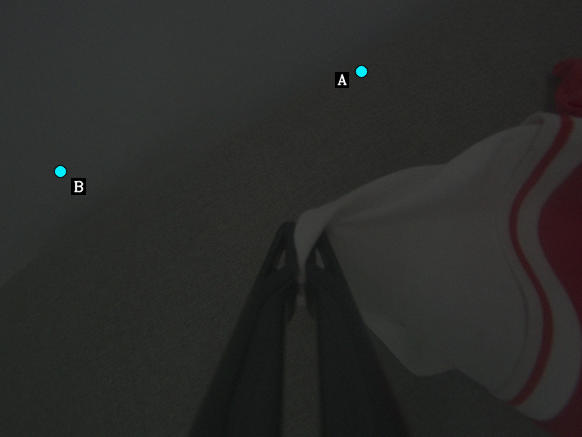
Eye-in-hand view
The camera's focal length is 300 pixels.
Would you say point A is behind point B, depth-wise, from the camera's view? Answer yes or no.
no
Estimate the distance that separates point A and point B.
~17.7 inches
